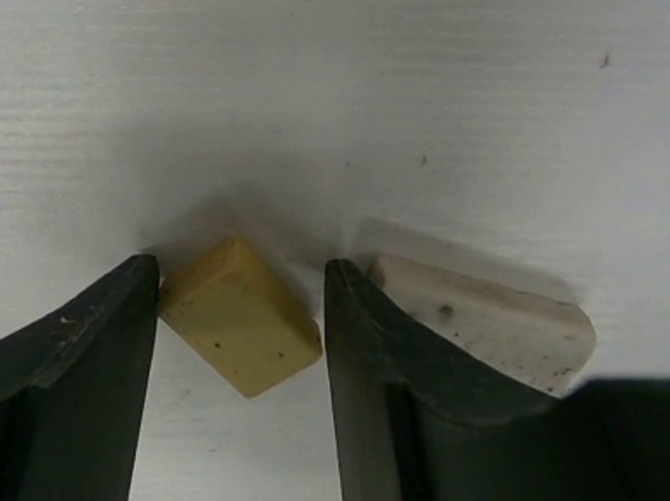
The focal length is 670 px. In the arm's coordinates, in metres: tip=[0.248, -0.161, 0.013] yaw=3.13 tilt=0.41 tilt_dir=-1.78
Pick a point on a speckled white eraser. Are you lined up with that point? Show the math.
Speckled white eraser: pixel (531, 337)
Going straight down, the gripper lands at: (238, 268)
Offset right in the image ≈ 0.065 m
Offset up in the image ≈ -0.014 m
Image right, in the arm's axes = (cos(yaw), sin(yaw)) = (cos(3.13), sin(3.13)) = (-1.000, 0.012)
Image up, in the arm's axes = (-sin(yaw), cos(yaw)) = (-0.012, -1.000)
Move = offset right × image right + offset up × image up = 0.065 × (-1.000, 0.012) + (-0.014) × (-0.012, -1.000) = (-0.065, 0.015) m
Target = tip + move = (0.248, -0.161) + (-0.065, 0.015) = (0.183, -0.146) m
Distance to move = √((-0.065)² + 0.015²) = 0.067 m
Lined up (within 0.02 m)? 0.067 ≥ 0.02, so no
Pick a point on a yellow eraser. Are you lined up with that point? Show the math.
Yellow eraser: pixel (225, 302)
Going straight down, the gripper lands at: (238, 268)
Offset right in the image ≈ -0.003 m
Offset up in the image ≈ -0.001 m
Image right, in the arm's axes = (cos(yaw), sin(yaw)) = (cos(3.13), sin(3.13)) = (-1.000, 0.012)
Image up, in the arm's axes = (-sin(yaw), cos(yaw)) = (-0.012, -1.000)
Move = offset right × image right + offset up × image up = -0.003 × (-1.000, 0.012) + (-0.001) × (-0.012, -1.000) = (0.003, 0.001) m
Target = tip + move = (0.248, -0.161) + (0.003, 0.001) = (0.251, -0.160) m
Distance to move = √(0.003² + 0.001²) = 0.003 m
Lined up (within 0.02 m)? 0.003 < 0.02, so yes
